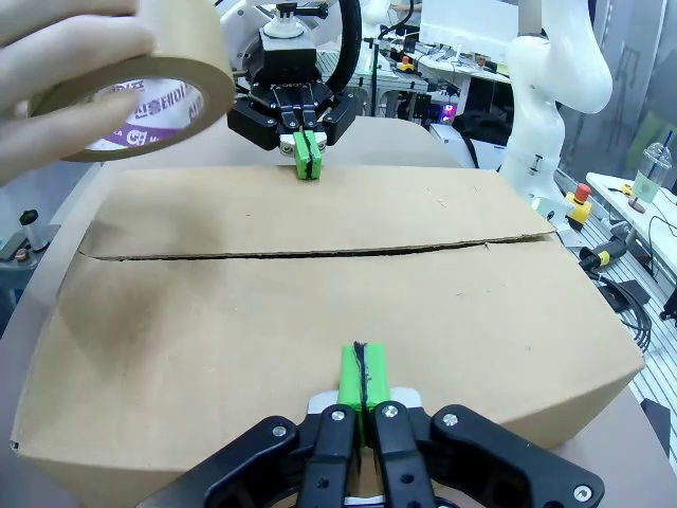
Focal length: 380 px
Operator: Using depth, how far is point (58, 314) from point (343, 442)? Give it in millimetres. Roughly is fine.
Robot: 159
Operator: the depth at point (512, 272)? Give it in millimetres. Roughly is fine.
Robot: 232
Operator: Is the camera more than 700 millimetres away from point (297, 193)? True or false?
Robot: false
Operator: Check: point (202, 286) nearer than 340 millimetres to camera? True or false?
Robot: true
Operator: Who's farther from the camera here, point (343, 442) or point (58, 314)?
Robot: point (58, 314)
